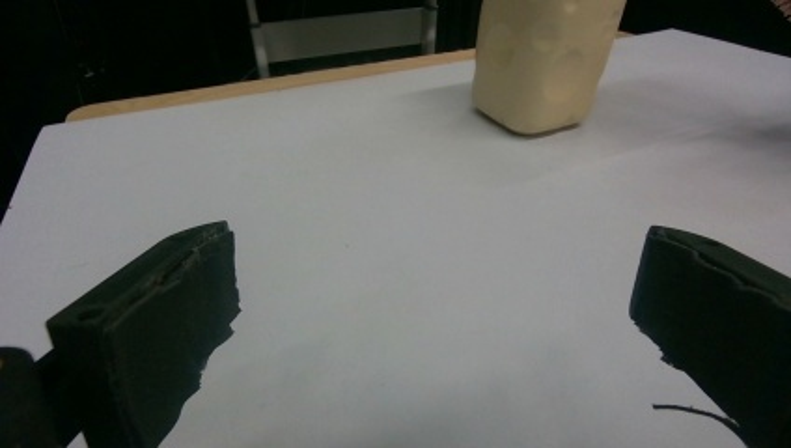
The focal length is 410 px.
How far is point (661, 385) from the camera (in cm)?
16.4
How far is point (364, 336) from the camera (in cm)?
18.1
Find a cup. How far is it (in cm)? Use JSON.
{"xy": [541, 60], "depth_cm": 28.6}
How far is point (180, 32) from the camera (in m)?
1.476
